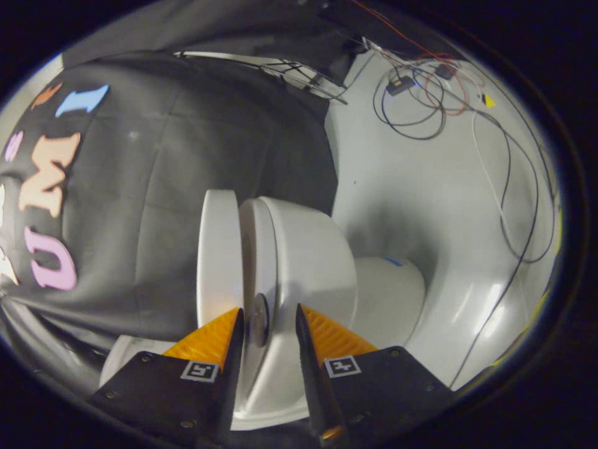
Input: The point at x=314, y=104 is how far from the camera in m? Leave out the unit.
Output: 0.850
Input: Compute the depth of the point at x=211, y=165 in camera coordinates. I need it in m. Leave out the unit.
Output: 0.600
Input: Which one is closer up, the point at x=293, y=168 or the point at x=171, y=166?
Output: point at x=171, y=166
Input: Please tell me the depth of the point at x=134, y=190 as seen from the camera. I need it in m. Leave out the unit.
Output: 0.508
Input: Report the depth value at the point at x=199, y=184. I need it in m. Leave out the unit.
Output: 0.595
